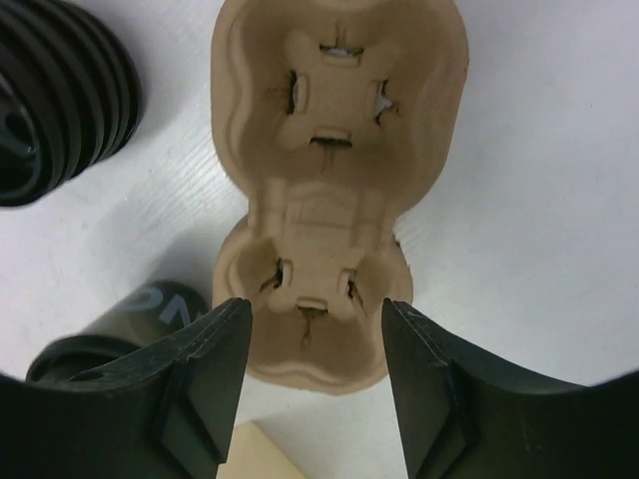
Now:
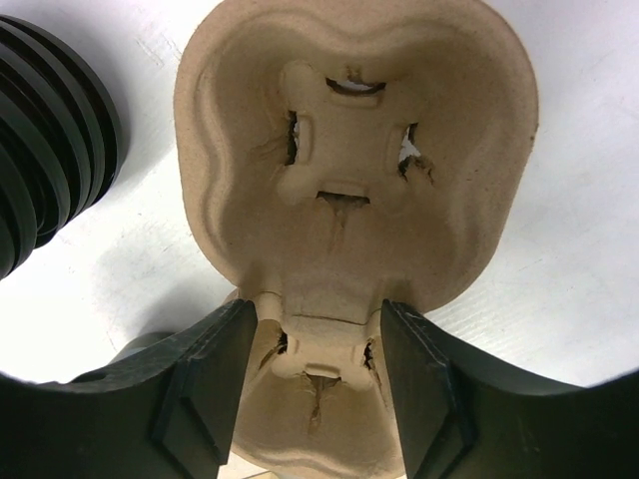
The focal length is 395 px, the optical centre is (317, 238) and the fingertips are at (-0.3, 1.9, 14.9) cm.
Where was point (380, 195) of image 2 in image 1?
[360, 137]
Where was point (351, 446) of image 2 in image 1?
[338, 359]
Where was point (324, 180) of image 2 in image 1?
[317, 126]
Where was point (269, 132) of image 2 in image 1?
[276, 81]
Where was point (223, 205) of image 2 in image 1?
[242, 129]
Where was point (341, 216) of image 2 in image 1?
[330, 154]
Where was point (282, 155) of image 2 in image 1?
[284, 103]
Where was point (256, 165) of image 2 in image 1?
[267, 102]
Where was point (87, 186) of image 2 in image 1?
[115, 129]
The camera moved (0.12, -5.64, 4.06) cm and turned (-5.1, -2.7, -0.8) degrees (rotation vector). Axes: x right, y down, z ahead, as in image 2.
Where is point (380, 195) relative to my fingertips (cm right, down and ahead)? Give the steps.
In image 1: (360, 137)
Lens distortion: small
Corrected for the turn = (360, 137) rotated by (5.1, 2.7, 0.8) degrees = (382, 99)
Shift in y = 99 − 195 = -96 px
Pixels from centre = 99 − 238 = -139 px
Depth = (focal length × move down − pixels from centre × move ahead) / shift = (395 × (-5.64) − (-139) × 4.06) / (-96) = (-2227.8 − (-564.34)) / (-96) = -1663.46 / (-96) = 17.3 cm
Right of the camera = (x − centre x) × depth / focal length = (380 − 317) × 17.3 / 395 = 2.8 cm
Down from the camera = (y − centre y) × depth / focal length = (195 − 238) × 17.3 / 395 = -1.9 cm
Offset = (right, down, depth) − fingertips = (2.8, -1.9, 17.3) − (-0.3, 1.9, 14.9) = (3.1, -3.8, 2.4) cm
Between the fingers? no
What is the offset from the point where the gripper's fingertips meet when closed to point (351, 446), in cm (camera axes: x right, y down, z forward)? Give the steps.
In image 1: (338, 359)
Lens distortion: small
Corrected for the turn = (338, 359) rotated by (5.1, 2.7, 0.8) degrees = (355, 322)
Shift in y = 322 − 446 = -124 px
Pixels from centre = 322 − 238 = 84 px
Depth = (focal length × move down − pixels from centre × move ahead) / shift = (395 × (-5.64) − 84 × 4.06) / (-124) = (-2227.8 − 341.04) / (-124) = -2568.84 / (-124) = 20.7 cm
Right of the camera ≈ 1.8 cm
Down from the camera ≈ 11.1 cm
Offset = (right, down, depth) − fingertips = (1.8, 11.1, 20.7) − (-0.3, 1.9, 14.9) = (2.1, 9.2, 5.8) cm
Between the fingers? no
